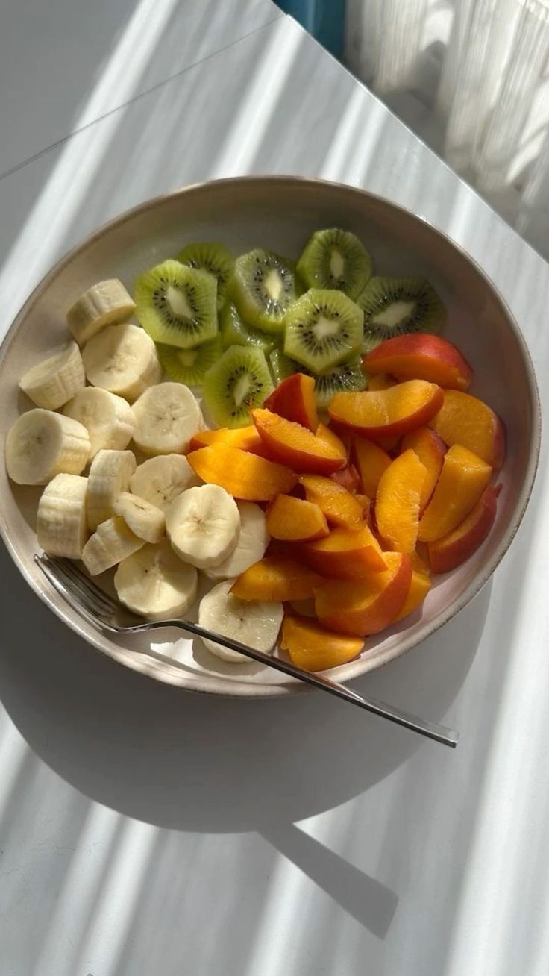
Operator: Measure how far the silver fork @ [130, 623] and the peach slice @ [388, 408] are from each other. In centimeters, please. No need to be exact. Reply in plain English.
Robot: Going straight from the silver fork @ [130, 623] to the peach slice @ [388, 408] covers 14 cm.
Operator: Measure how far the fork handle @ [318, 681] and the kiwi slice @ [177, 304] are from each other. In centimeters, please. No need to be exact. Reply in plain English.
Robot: Going straight from the fork handle @ [318, 681] to the kiwi slice @ [177, 304] covers 19 cm.
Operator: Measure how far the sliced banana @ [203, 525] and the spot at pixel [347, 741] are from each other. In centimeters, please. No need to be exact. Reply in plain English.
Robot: Going straight from the sliced banana @ [203, 525] to the spot at pixel [347, 741] covers 11 cm.
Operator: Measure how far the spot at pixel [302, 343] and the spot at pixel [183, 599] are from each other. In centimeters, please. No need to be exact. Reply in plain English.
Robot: Going straight from the spot at pixel [302, 343] to the spot at pixel [183, 599] covers 13 cm.
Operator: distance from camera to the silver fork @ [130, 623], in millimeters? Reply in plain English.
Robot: Relative to the camera, the silver fork @ [130, 623] sits at a depth of 528 mm.
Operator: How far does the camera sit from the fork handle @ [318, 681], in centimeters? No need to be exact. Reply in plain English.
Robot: The fork handle @ [318, 681] appears at a camera distance of 49 cm.
